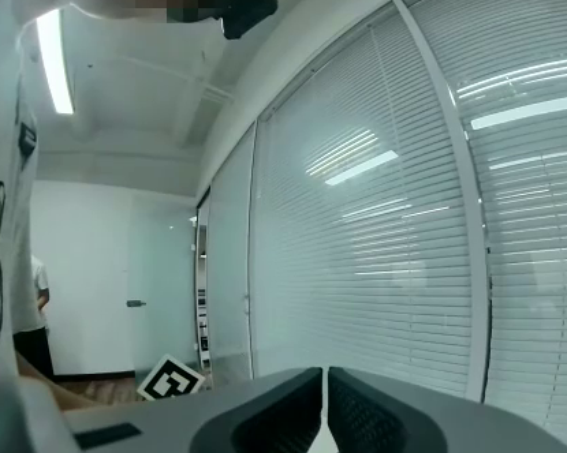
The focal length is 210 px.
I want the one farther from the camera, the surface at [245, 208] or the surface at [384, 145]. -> The surface at [245, 208]
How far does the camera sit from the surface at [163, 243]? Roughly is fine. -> Approx. 2.8 m
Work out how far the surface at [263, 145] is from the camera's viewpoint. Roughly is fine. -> Approx. 1.3 m
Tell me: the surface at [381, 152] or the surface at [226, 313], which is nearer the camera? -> The surface at [381, 152]
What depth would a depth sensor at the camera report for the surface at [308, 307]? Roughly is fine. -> Approx. 0.7 m
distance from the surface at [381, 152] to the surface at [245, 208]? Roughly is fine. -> Approx. 1.0 m
